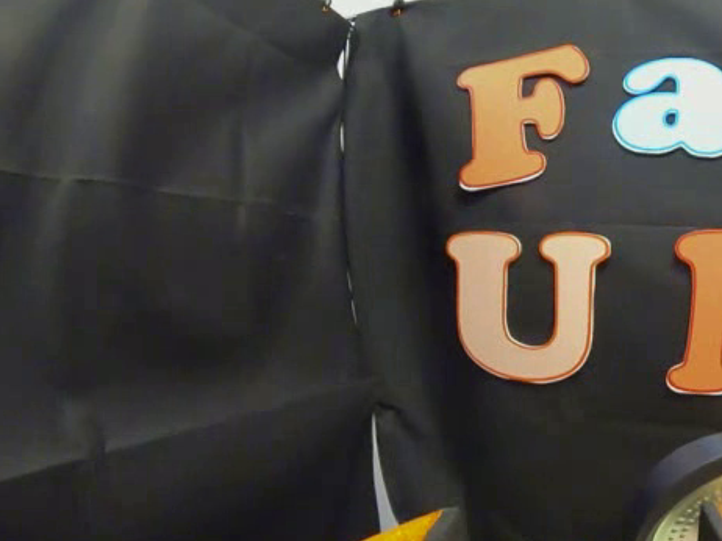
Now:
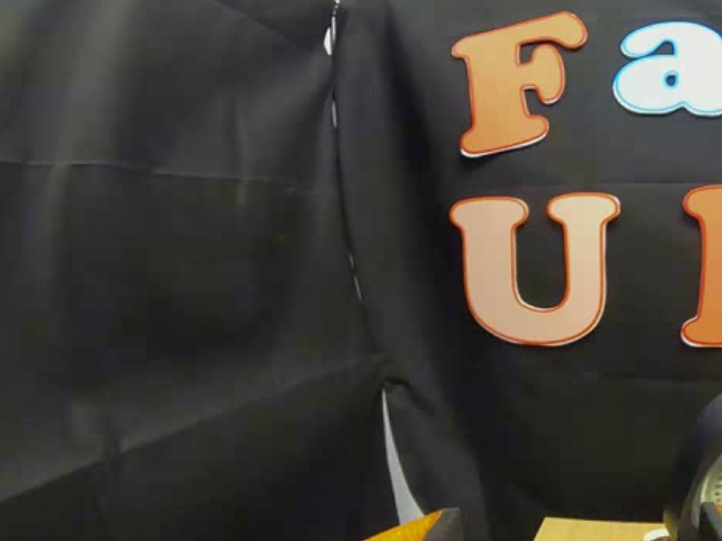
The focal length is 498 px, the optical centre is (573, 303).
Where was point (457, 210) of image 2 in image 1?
[452, 243]
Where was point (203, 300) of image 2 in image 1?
[198, 318]
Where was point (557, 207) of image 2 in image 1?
[549, 245]
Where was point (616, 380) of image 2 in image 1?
[601, 420]
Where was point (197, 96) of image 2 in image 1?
[204, 118]
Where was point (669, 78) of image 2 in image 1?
[669, 117]
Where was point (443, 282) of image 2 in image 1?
[436, 312]
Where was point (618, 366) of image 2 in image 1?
[603, 407]
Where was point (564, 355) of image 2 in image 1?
[551, 393]
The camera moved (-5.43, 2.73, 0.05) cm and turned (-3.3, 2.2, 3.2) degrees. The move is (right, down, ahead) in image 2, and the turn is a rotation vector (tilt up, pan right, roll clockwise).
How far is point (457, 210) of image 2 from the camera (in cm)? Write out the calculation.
Same point in image 1: (452, 243)
Lens distortion: too large to triangulate
Estimated depth ≈ 94.3 cm
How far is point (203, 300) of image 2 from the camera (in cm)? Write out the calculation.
Same point in image 1: (198, 318)
Lens distortion: too large to triangulate
Estimated depth ≈ 58.2 cm
